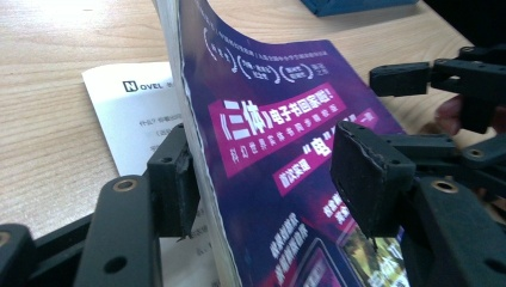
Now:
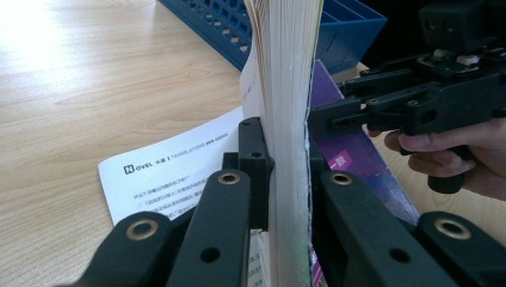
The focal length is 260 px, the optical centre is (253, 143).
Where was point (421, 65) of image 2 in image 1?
out of view
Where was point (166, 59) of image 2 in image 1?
out of view
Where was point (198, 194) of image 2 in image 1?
hidden
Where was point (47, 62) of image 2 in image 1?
out of view
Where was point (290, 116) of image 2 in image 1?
moved
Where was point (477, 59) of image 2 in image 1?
out of view
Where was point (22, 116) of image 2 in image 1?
out of view
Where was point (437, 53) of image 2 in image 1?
out of view
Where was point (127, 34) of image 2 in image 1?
out of view
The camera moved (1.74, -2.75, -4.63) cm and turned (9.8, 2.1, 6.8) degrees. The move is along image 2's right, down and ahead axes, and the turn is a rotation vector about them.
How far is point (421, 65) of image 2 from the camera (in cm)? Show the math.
In image 1: out of view, so can't triangulate
Estimated depth ≈ 18.9 cm
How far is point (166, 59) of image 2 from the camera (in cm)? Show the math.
In image 1: out of view, so can't triangulate
Estimated depth ≈ 29.9 cm
